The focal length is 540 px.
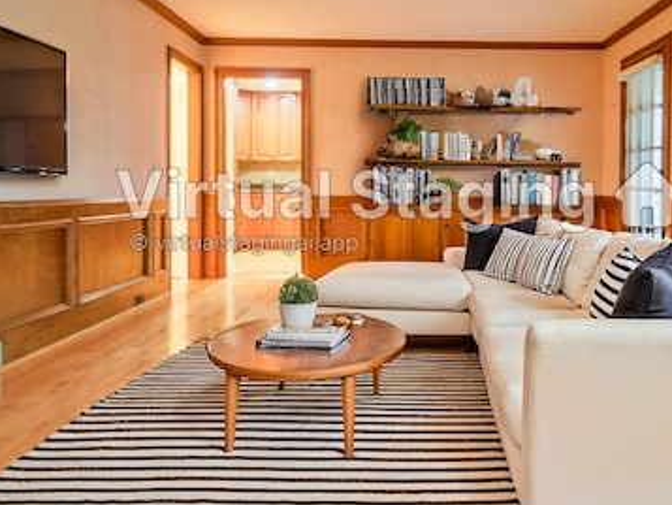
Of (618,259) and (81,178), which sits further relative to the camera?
(81,178)

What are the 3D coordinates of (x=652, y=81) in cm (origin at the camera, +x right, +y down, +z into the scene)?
(283, -152, 440)

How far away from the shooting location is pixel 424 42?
537 cm

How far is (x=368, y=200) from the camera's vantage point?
5.64 meters

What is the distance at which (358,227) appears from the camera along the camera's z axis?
5.68 m

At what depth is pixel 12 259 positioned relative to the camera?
331 cm

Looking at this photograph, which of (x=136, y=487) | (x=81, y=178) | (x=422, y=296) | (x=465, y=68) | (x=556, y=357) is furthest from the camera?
(x=465, y=68)

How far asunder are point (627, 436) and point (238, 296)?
4.15 metres

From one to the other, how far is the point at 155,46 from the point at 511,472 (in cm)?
444

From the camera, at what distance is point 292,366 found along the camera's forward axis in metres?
2.09

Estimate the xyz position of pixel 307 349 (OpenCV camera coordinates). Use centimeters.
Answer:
(-10, 39, 230)

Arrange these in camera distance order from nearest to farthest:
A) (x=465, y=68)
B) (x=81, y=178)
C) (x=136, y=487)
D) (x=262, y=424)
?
(x=136, y=487) < (x=262, y=424) < (x=81, y=178) < (x=465, y=68)

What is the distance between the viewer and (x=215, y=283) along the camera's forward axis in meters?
5.82

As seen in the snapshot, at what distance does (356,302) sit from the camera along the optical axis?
10.9 ft

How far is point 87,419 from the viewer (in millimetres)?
2569

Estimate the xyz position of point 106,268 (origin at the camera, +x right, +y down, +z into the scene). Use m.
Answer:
(-1.61, 0.09, 4.25)

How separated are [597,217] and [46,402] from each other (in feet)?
16.5

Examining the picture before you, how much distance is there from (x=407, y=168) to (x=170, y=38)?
8.18 ft

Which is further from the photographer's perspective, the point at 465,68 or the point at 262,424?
the point at 465,68

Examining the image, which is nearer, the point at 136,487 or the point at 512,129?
the point at 136,487

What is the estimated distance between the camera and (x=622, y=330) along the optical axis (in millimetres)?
1291

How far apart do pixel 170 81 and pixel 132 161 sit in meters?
1.00

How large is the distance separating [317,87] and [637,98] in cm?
318
